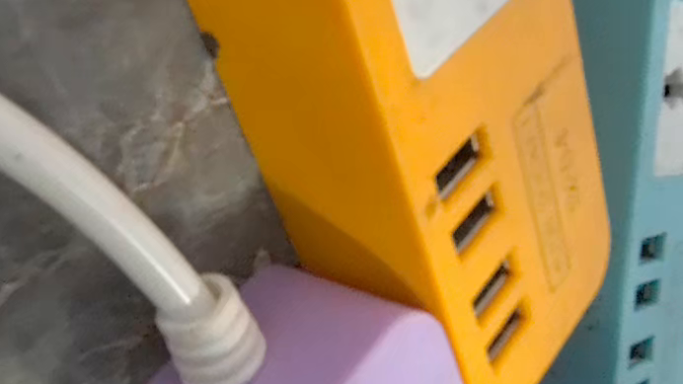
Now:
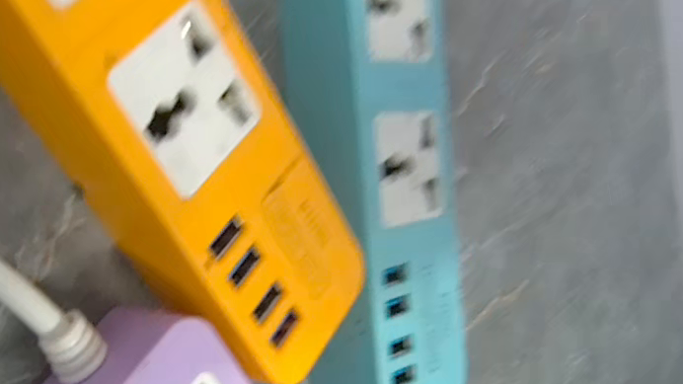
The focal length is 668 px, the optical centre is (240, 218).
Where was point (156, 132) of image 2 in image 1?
out of view
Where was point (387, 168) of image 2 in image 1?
[668, 87]
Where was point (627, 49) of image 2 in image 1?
out of view
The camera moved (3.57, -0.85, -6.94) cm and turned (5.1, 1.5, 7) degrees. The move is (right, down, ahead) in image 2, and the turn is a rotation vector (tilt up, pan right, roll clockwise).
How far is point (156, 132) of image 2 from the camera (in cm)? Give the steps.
Same point in image 1: out of view, so can't triangulate
Depth ~ 16.2 cm
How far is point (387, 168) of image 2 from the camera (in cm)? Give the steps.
Same point in image 1: (668, 87)
Lens distortion: small, but non-square pixels can throw off triangulation
Depth ~ 21.4 cm
